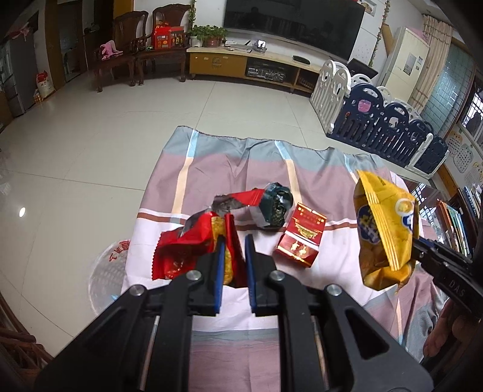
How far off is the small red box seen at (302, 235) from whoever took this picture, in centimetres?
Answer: It's about 24.6 centimetres away.
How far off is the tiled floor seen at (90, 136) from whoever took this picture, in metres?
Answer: 1.082 metres, roughly.
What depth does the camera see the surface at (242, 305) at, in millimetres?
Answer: Around 200 millimetres.
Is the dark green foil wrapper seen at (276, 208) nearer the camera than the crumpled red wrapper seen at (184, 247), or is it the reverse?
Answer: The crumpled red wrapper is nearer the lens.
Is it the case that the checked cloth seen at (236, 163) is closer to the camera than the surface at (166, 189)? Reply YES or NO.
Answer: NO
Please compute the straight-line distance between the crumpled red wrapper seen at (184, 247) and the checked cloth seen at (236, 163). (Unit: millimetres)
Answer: Roughly 247 millimetres in a straight line.
